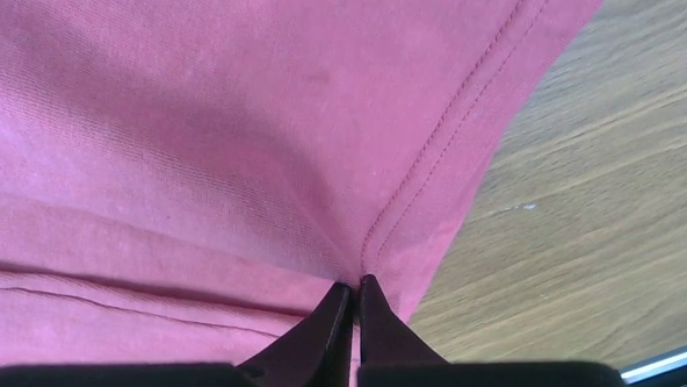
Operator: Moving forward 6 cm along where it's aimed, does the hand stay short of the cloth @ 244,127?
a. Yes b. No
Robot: b.
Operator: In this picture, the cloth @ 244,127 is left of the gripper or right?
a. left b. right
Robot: a.
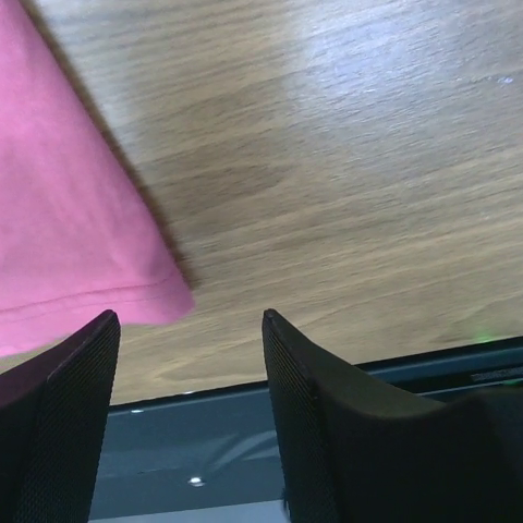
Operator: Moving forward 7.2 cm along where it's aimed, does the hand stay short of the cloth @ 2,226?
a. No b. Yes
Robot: a.
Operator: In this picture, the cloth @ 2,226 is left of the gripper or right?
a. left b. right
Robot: a.
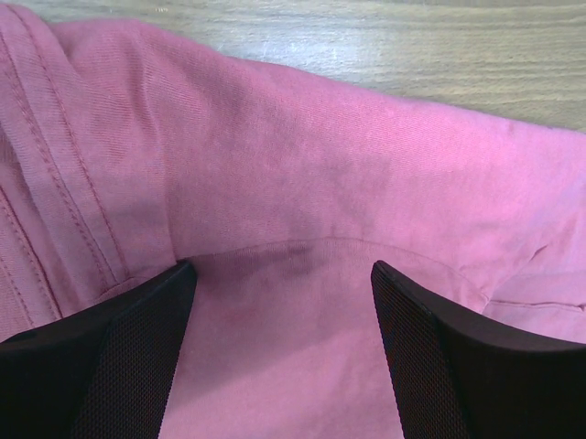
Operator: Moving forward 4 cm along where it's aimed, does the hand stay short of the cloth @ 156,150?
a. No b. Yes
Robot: a.
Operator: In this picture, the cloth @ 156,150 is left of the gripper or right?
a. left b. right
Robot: a.
